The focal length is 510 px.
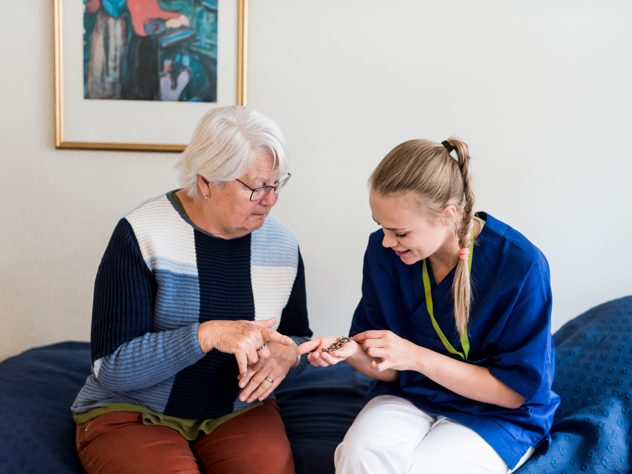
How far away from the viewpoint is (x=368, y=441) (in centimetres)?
114

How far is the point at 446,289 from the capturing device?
1.27m

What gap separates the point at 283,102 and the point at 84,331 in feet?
3.97

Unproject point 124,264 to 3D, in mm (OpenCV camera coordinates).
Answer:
(-479, 69, 1289)

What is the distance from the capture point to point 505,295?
120cm

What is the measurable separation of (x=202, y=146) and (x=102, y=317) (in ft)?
1.62

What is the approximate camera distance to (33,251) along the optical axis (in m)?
2.01

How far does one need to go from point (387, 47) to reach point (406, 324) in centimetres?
108

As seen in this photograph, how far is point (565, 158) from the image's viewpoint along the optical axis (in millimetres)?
1933

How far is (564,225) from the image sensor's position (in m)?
1.97

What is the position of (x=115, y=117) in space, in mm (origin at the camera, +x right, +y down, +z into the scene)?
(-744, -444, 1913)

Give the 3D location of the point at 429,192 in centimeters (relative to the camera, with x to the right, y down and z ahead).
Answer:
(26, -10, 114)

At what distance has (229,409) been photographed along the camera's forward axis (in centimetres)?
139

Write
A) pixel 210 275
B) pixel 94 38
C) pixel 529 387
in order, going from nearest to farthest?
pixel 529 387, pixel 210 275, pixel 94 38

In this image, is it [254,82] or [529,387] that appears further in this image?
[254,82]

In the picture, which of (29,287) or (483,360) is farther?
(29,287)

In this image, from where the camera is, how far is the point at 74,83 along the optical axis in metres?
1.89

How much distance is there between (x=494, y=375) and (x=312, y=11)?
1.41m

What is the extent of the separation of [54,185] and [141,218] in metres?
0.84

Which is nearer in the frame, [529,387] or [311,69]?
[529,387]

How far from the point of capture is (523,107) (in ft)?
6.27

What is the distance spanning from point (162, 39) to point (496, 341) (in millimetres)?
1535

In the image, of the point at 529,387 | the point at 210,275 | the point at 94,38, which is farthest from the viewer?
the point at 94,38
